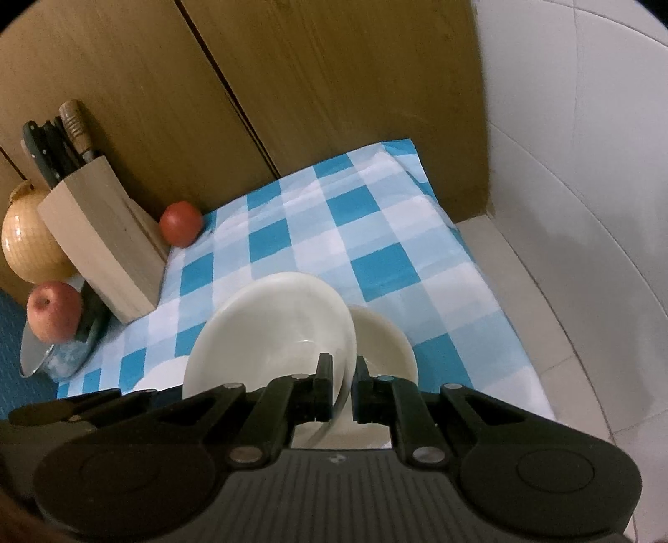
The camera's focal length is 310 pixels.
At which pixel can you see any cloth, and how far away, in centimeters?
<376, 259>, 30.9 centimeters
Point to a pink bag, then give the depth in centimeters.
There isn't a pink bag in this view.
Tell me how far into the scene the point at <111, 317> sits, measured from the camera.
About 40.9 centimeters from the camera.
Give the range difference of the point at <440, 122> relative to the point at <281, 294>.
25.9 centimeters behind.
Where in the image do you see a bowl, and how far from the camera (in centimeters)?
<267, 334>, 19.1 centimeters
